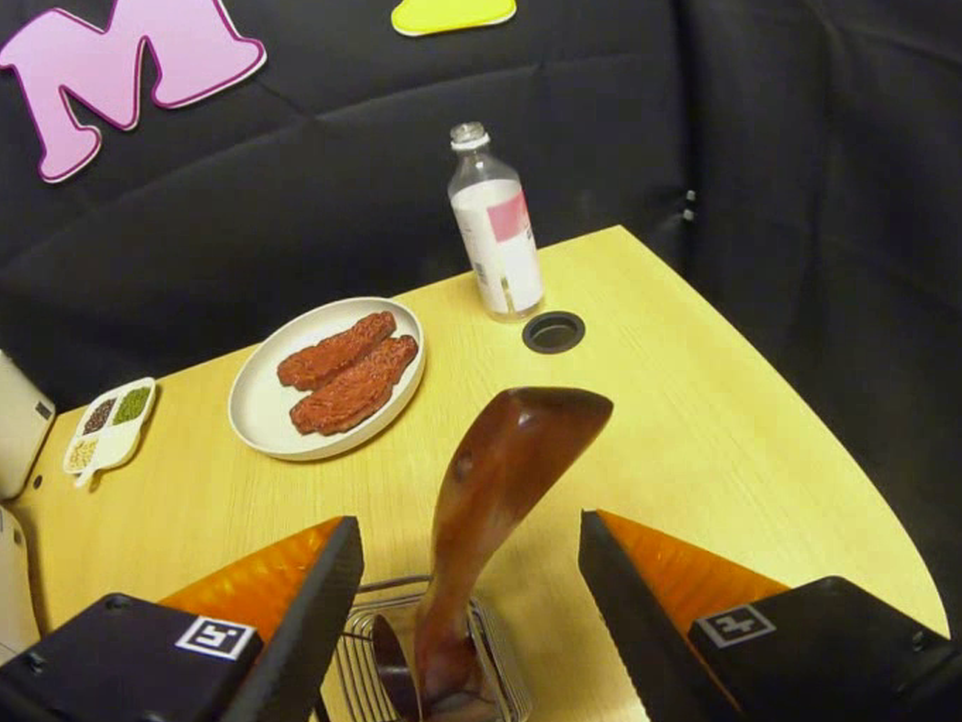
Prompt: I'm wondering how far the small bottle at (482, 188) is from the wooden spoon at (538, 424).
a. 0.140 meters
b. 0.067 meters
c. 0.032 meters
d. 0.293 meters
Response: d.

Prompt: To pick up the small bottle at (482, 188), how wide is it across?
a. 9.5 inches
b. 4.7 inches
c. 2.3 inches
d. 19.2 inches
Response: c.

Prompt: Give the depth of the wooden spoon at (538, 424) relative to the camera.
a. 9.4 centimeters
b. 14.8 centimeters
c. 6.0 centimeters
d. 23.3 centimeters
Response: a.

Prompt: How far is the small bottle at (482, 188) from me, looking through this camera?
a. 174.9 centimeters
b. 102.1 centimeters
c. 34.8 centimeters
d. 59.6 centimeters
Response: c.

